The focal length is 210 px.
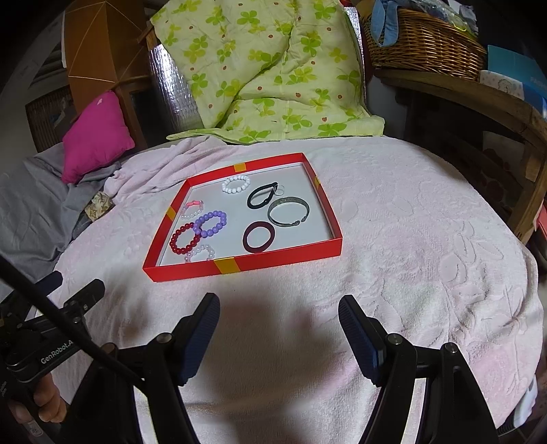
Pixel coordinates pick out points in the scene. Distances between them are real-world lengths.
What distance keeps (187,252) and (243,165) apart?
0.23 meters

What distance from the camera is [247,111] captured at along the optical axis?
722 millimetres

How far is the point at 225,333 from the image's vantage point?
19.9cm

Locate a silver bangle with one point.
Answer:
(288,212)

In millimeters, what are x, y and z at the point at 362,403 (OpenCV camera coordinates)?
(73, 139, 128)

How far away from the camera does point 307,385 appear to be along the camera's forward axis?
0.15 metres

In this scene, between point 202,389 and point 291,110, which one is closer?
point 202,389

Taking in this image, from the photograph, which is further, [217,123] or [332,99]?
[217,123]

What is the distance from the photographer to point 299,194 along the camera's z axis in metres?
0.35

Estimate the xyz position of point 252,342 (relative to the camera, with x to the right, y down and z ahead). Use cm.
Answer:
(-2.4, 10.0, 18.8)

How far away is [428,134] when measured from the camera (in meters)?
0.73

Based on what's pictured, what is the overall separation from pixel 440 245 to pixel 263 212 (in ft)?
0.90

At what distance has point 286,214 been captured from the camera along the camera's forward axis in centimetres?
31.3

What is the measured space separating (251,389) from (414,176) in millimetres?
465

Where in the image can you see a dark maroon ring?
(258,236)

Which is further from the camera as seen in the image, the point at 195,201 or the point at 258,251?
the point at 195,201

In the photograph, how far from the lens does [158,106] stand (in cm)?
79.7

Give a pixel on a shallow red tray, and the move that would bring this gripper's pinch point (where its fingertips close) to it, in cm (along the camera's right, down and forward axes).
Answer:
[280,257], offset (0.3, -1.7, 11.0)

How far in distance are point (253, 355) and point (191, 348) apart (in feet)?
0.41

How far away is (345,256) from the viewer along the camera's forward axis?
0.809ft
